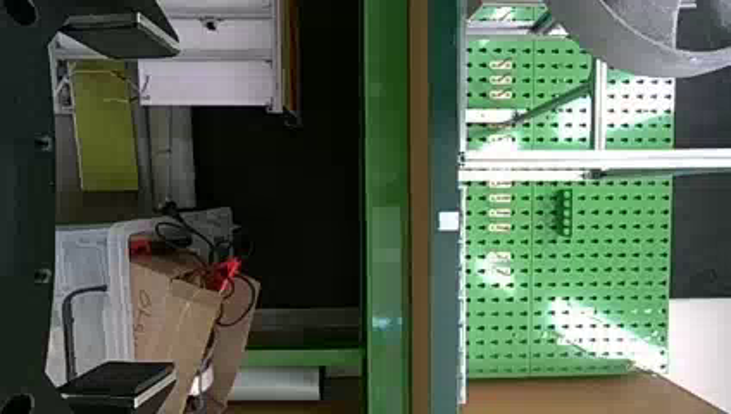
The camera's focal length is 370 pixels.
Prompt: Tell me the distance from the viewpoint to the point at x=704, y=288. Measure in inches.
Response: Roughly 55.2 in.

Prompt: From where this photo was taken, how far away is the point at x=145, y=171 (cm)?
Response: That's 115.3 cm.

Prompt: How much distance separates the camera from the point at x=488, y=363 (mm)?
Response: Estimated at 1290 mm.

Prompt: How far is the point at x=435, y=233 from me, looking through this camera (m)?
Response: Maybe 0.382 m.

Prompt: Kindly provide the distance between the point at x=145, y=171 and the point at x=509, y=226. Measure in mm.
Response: Looks like 1195 mm.

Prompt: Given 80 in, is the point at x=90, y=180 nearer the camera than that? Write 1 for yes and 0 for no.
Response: 1

